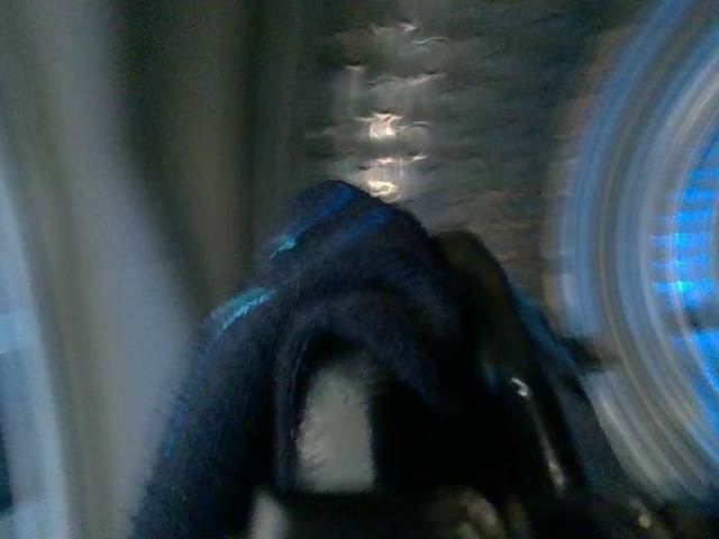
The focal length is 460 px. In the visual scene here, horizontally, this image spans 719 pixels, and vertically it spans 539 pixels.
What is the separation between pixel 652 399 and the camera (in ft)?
1.468

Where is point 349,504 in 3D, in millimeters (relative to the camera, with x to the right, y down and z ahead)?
(-1, 29, 55)

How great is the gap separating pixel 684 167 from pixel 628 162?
0.165 feet

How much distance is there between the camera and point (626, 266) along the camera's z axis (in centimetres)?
45.2

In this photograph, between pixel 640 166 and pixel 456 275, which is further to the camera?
pixel 640 166

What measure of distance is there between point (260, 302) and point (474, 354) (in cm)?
3.0

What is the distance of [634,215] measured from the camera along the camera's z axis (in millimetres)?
443

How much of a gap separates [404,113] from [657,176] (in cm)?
25.9

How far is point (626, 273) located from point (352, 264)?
0.472 metres

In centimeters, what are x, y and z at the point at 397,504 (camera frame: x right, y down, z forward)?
(0.5, 3.0, 5.6)

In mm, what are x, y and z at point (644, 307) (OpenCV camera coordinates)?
(284, 44, 453)

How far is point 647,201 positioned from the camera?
0.439 m

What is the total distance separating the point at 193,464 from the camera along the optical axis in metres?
0.055

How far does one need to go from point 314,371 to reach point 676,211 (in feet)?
1.625

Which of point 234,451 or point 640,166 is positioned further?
point 640,166

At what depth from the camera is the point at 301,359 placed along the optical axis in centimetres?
5.7

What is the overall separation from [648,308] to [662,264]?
0.045m

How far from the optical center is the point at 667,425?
441 millimetres

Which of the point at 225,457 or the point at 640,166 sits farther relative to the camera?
the point at 640,166

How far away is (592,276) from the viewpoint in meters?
0.457

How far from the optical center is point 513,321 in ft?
0.208
